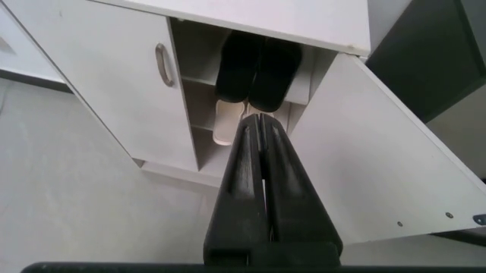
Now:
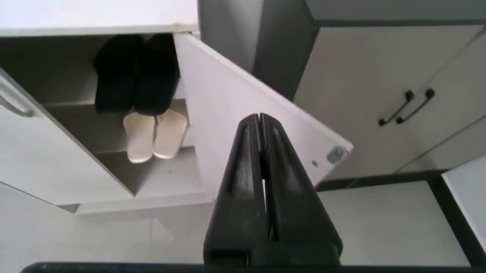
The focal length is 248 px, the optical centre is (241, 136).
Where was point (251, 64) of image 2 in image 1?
hidden
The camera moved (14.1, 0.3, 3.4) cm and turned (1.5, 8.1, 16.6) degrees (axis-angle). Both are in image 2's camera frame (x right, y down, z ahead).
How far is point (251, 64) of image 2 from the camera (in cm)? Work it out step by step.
Same point in image 1: hidden, so can't triangulate
Depth ≈ 84.4 cm
